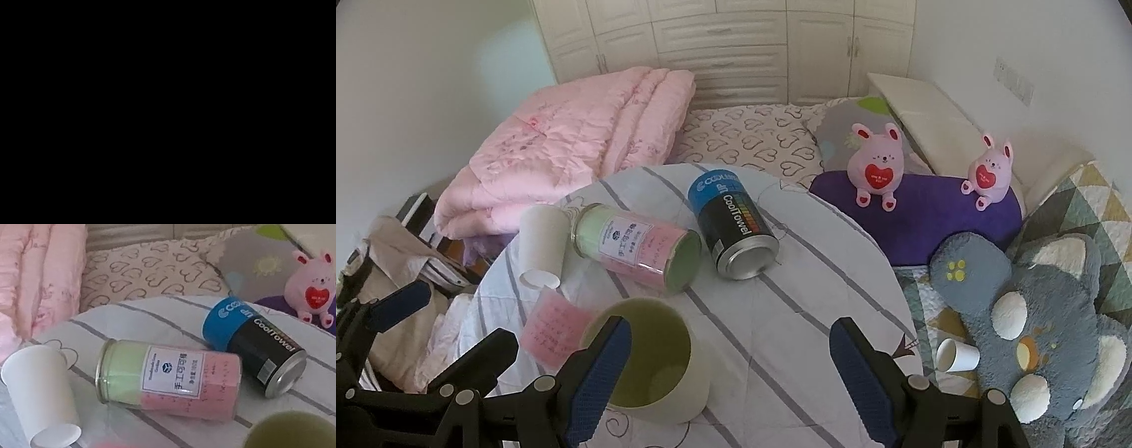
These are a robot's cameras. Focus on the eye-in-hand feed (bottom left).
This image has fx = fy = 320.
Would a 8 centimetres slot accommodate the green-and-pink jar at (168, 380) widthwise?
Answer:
Yes.
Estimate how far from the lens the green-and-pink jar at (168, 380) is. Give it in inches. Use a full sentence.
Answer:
In this image, the depth of the green-and-pink jar at (168, 380) is roughly 10.9 inches.
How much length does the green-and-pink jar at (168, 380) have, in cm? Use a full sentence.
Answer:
The estimate for the length of the green-and-pink jar at (168, 380) is 13.1 centimetres.
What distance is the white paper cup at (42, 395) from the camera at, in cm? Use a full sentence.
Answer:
From the lens, the white paper cup at (42, 395) is about 27.2 centimetres away.
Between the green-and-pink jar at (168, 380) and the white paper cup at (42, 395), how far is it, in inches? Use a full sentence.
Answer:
The estimated distance from the green-and-pink jar at (168, 380) to the white paper cup at (42, 395) is 4.5 inches.
